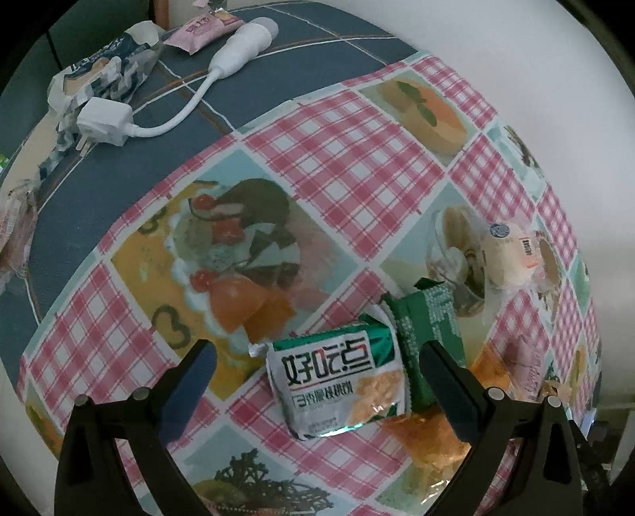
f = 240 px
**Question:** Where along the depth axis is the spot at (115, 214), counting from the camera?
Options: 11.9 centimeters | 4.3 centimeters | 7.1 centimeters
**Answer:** 11.9 centimeters

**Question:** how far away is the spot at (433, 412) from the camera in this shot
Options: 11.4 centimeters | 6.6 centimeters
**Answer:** 11.4 centimeters

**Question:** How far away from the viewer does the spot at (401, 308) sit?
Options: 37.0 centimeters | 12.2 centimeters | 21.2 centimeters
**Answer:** 12.2 centimeters

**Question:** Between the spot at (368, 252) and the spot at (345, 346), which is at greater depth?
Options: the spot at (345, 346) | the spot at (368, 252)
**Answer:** the spot at (368, 252)

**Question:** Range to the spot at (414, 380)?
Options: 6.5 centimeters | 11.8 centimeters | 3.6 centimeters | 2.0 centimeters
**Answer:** 11.8 centimeters

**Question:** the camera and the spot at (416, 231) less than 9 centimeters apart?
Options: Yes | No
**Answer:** No

